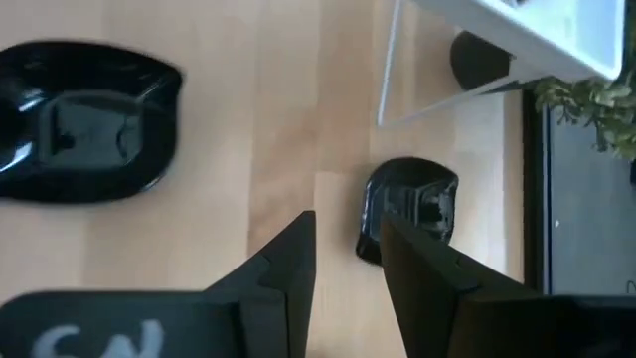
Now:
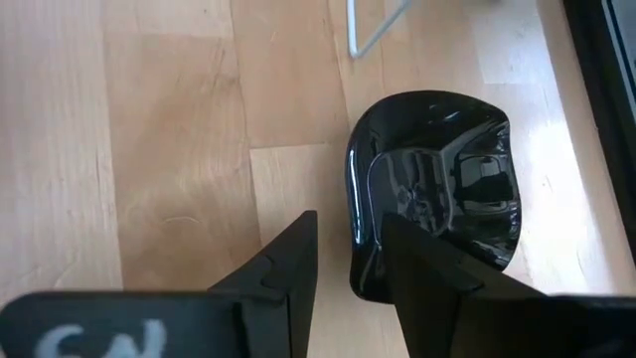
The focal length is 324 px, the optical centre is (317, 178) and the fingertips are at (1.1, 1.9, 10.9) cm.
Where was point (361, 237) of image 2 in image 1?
[364, 229]
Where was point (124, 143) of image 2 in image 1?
[258, 161]
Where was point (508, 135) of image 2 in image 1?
[456, 188]
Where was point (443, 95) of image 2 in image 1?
[427, 162]
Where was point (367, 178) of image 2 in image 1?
[372, 198]
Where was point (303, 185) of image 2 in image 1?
[338, 196]
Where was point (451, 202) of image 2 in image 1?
[416, 218]
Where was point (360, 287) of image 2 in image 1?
[360, 251]
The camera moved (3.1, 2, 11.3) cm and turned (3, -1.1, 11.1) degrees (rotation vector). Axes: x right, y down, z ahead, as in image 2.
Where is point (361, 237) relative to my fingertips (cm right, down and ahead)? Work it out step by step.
Match in image 1: (364, 229)
Lens distortion: small, but the point shifts too little to triangulate reliably
Depth ≈ 11.7 cm
Right of the camera = (x - centre x) * depth / focal length = (361 - 317) * 11.7 / 324 = 1.6 cm
Down from the camera = (y - centre y) * depth / focal length = (237 - 178) * 11.7 / 324 = 2.1 cm
Offset = (right, down, depth) - fingertips = (1.6, 2.1, 11.7) - (1.1, 1.9, 10.9) = (0.5, 0.2, 0.8) cm
Is that point where the fingertips would close? maybe
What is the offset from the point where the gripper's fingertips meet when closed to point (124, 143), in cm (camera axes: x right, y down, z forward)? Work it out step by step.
Match in image 1: (258, 161)
Lens distortion: small
Without the rotation = (258, 161) rotated by (-3, 1.1, -11.1) degrees = (264, 189)
Disparity in x = 264 - 124 = 140 px
Pixels from centre = 264 - 317 = -53 px
Depth = (focal length * move right - pixels from centre * move ahead) / disparity = (324 * 3.1 - (-53) * 11.3) / 140 = (1004.4 - (-598.9)) / 140 = 1603.3 / 140 = 11.5 cm
Right of the camera = (x - centre x) * depth / focal length = (124 - 317) * 11.5 / 324 = -6.9 cm
Down from the camera = (y - centre y) * depth / focal length = (143 - 178) * 11.5 / 324 = -1.2 cm
Offset = (right, down, depth) - fingertips = (-6.9, -1.2, 11.5) - (1.1, 1.9, 10.9) = (-8.0, -3.1, 0.6) cm
Is that point where the fingertips would close? no
